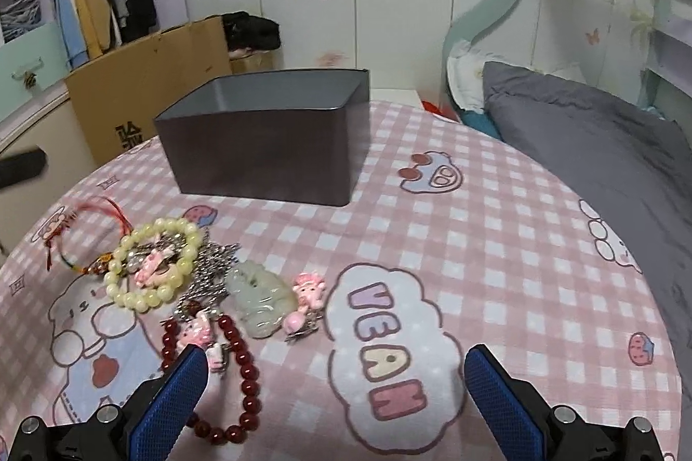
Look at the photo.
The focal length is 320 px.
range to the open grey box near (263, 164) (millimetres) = 195
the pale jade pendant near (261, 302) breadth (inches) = 1.1
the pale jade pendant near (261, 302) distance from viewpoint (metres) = 0.151
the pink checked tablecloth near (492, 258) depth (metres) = 0.168
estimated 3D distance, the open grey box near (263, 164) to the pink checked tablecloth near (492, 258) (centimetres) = 15.0
